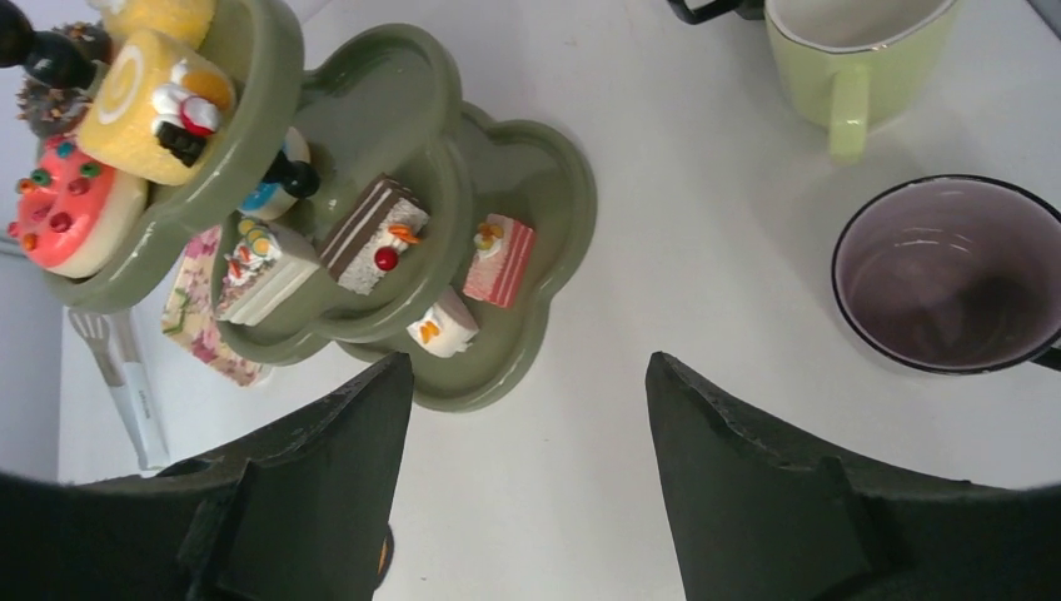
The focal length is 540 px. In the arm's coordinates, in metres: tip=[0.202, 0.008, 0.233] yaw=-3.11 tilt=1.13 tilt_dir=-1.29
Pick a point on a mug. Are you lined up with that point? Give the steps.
Mug: pixel (949, 247)
Spot straight below the gripper: (699, 382)
Offset right in the image ≈ 0.139 m
Offset up in the image ≈ 0.070 m
Image right, in the arm's axes = (cos(yaw), sin(yaw)) = (cos(-3.11), sin(-3.11)) = (-1.000, -0.032)
Image up, in the arm's axes = (-sin(yaw), cos(yaw)) = (0.032, -1.000)
Move = offset right × image right + offset up × image up = 0.139 × (-1.000, -0.032) + 0.070 × (0.032, -1.000) = (-0.137, -0.074) m
New position = tip + move = (0.202, 0.008) + (-0.137, -0.074) = (0.065, -0.066) m
Length of the move = √((-0.137)² + (-0.074)²) = 0.156 m
Lined up (within 0.02 m)? 0.156 ≥ 0.02, so no
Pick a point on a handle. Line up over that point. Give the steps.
Handle: pixel (848, 122)
Spot straight below the gripper: (699, 382)
Offset right in the image ≈ 0.093 m
Offset up in the image ≈ 0.115 m
Image right, in the arm's axes = (cos(yaw), sin(yaw)) = (cos(-3.11), sin(-3.11)) = (-1.000, -0.032)
Image up, in the arm's axes = (-sin(yaw), cos(yaw)) = (0.032, -1.000)
Move = offset right × image right + offset up × image up = 0.093 × (-1.000, -0.032) + 0.115 × (0.032, -1.000) = (-0.089, -0.118) m
New position = tip + move = (0.202, 0.008) + (-0.089, -0.118) = (0.113, -0.110) m
Length of the move = √((-0.089)² + (-0.118)²) = 0.148 m
Already lined up (within 0.02 m)? 0.148 ≥ 0.02, so no
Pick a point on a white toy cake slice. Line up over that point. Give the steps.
White toy cake slice: pixel (274, 263)
Spot straight below the gripper: (699, 382)
Offset right in the image ≈ -0.221 m
Offset up in the image ≈ 0.071 m
Image right, in the arm's axes = (cos(yaw), sin(yaw)) = (cos(-3.11), sin(-3.11)) = (-1.000, -0.032)
Image up, in the arm's axes = (-sin(yaw), cos(yaw)) = (0.032, -1.000)
Move = offset right × image right + offset up × image up = -0.221 × (-1.000, -0.032) + 0.071 × (0.032, -1.000) = (0.223, -0.064) m
New position = tip + move = (0.202, 0.008) + (0.223, -0.064) = (0.425, -0.056) m
Length of the move = √(0.223² + (-0.064)²) = 0.232 m
Already lined up (within 0.02 m)? 0.232 ≥ 0.02, so no
